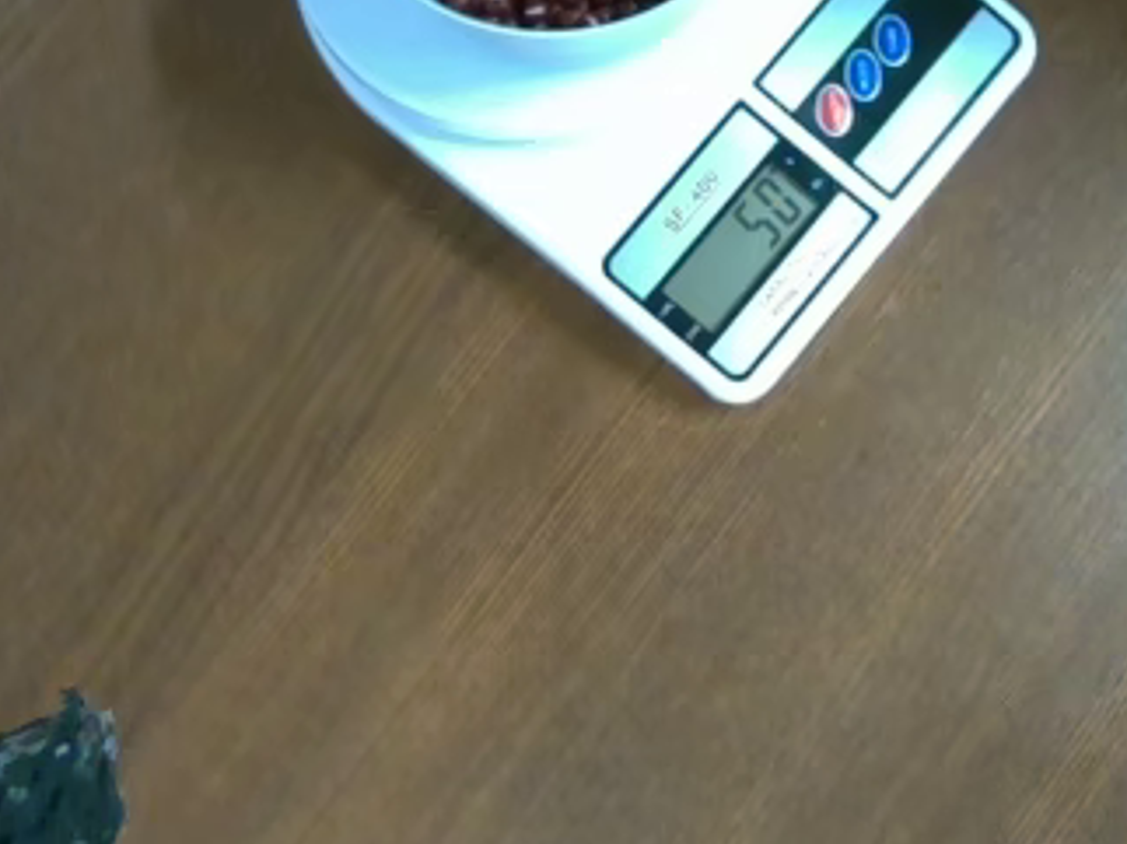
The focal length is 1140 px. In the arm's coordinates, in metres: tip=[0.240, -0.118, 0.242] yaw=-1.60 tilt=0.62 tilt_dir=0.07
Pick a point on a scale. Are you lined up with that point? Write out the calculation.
Scale: pixel (712, 173)
Spot straight below the gripper: (711, 639)
Error right in the image ≈ 0.000 m
Error up in the image ≈ 0.139 m
Image right, in the arm's axes = (cos(yaw), sin(yaw)) = (cos(-1.60), sin(-1.60)) = (-0.029, -1.000)
Image up, in the arm's axes = (-sin(yaw), cos(yaw)) = (1.000, -0.029)
Move = error right * image right + error up * image up = 0.000 * (-0.029, -1.000) + 0.139 * (1.000, -0.029) = (0.139, -0.004) m
Goal = tip + move = (0.240, -0.118) + (0.139, -0.004) = (0.379, -0.122) m
Distance to move = sqrt(0.139^2 + (-0.004)^2) = 0.139 m
Lined up (within 0.02 m)? 0.139 >= 0.02, so no
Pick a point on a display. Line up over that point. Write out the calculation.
Display: pixel (750, 236)
Spot straight below the gripper: (711, 639)
Error right in the image ≈ 0.011 m
Error up in the image ≈ 0.120 m
Image right, in the arm's axes = (cos(yaw), sin(yaw)) = (cos(-1.60), sin(-1.60)) = (-0.029, -1.000)
Image up, in the arm's axes = (-sin(yaw), cos(yaw)) = (1.000, -0.029)
Move = error right * image right + error up * image up = 0.011 * (-0.029, -1.000) + 0.120 * (1.000, -0.029) = (0.120, -0.014) m
Goal = tip + move = (0.240, -0.118) + (0.120, -0.014) = (0.360, -0.132) m
Distance to move = sqrt(0.120^2 + (-0.014)^2) = 0.121 m
Lined up already (within 0.02 m)? 0.121 >= 0.02, so no
